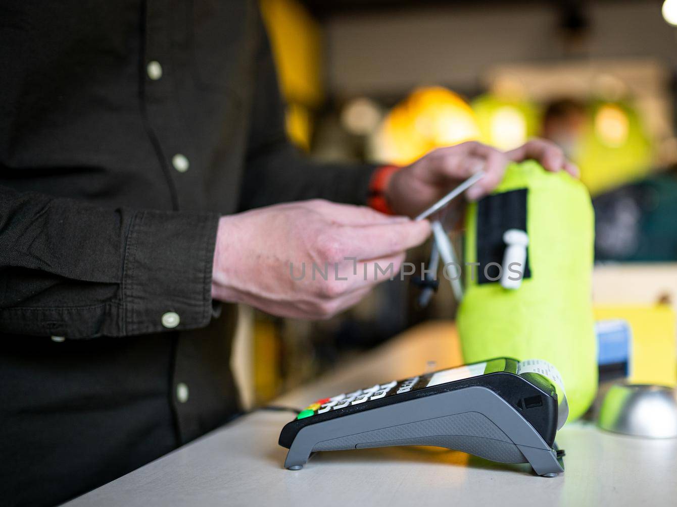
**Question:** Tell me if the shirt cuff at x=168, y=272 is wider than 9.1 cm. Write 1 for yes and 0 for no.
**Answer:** 0

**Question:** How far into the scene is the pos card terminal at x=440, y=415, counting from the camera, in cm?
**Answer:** 67.6 cm

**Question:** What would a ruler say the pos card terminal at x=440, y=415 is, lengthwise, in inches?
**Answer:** 7.6 in

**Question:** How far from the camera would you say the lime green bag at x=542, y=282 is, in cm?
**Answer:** 77.2 cm

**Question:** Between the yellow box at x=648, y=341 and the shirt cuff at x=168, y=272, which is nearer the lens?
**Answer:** The shirt cuff

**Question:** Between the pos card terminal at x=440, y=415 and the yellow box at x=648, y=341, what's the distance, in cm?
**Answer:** 32.9 cm

